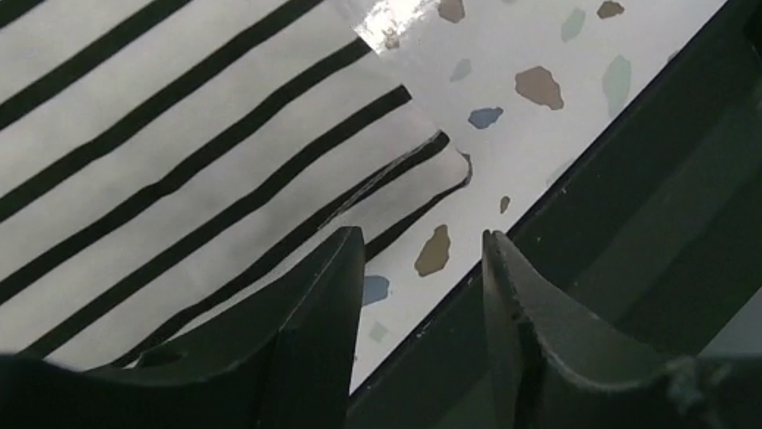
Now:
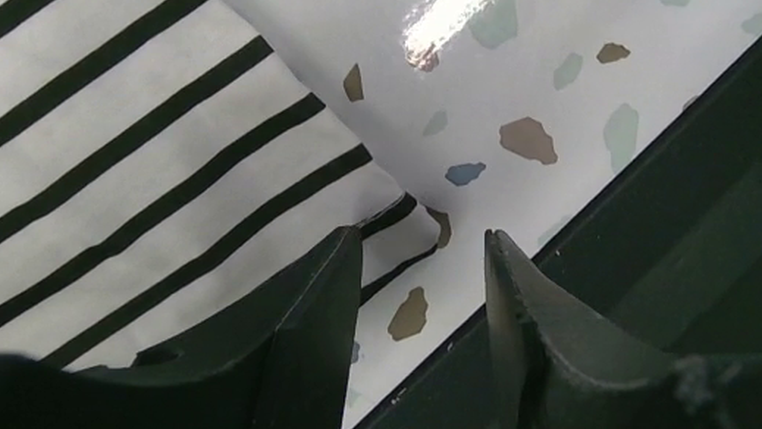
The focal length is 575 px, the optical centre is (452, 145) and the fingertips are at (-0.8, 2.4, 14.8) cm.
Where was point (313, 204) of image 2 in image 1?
[355, 143]
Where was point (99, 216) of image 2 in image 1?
[157, 155]
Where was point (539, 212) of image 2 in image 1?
[548, 153]
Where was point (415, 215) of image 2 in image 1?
[446, 152]
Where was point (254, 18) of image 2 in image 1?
out of view
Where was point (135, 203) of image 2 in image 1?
[193, 142]
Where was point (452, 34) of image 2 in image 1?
out of view
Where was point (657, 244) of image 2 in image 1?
[646, 183]
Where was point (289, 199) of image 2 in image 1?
[335, 137]
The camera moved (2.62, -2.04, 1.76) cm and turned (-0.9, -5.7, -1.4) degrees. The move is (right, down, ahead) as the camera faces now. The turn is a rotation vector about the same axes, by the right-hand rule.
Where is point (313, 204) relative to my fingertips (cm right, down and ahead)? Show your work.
Match in image 1: (355, 143)
Lens distortion: small
With the camera's turn undone = (355, 143) rotated by (0.9, 5.7, 1.4) degrees = (413, 132)
Shift in x = 413 - 313 = 100 px
Pixels from centre = 413 - 452 = -39 px
Depth = (focal length × move right - pixels from centre × move ahead) / shift = (575 × 2.62 - (-39) × 1.76) / 100 = (1506.5 - (-68.64)) / 100 = 1575.14 / 100 = 15.8 cm
Right of the camera = (x - centre x) × depth / focal length = (313 - 452) × 15.8 / 575 = -3.8 cm
Down from the camera = (y - centre y) × depth / focal length = (204 - 145) × 15.8 / 575 = 1.6 cm
From the fingertips = (right, down, depth) - fingertips = (-3.8, 1.6, 15.8) - (-0.8, 2.4, 14.8) = (-3.0, -0.8, 1.0) cm
Between the fingers? maybe
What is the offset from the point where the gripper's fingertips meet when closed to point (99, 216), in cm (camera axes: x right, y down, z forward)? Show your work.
Match in image 1: (157, 155)
Lens distortion: small
With the camera's turn undone = (157, 155) rotated by (0.9, 5.7, 1.4) degrees = (226, 140)
Shift in x = 226 - 99 = 127 px
Pixels from centre = 226 - 452 = -226 px
Depth = (focal length × move right - pixels from centre × move ahead) / shift = (575 × 2.62 - (-226) × 1.76) / 127 = (1506.5 - (-397.76)) / 127 = 1904.26 / 127 = 15.0 cm
Right of the camera ≈ -9.4 cm
Down from the camera ≈ 1.9 cm
From the fingertips = (right, down, depth) - fingertips = (-9.4, 1.9, 15.0) - (-0.8, 2.4, 14.8) = (-8.6, -0.5, 0.2) cm
Between the fingers? no
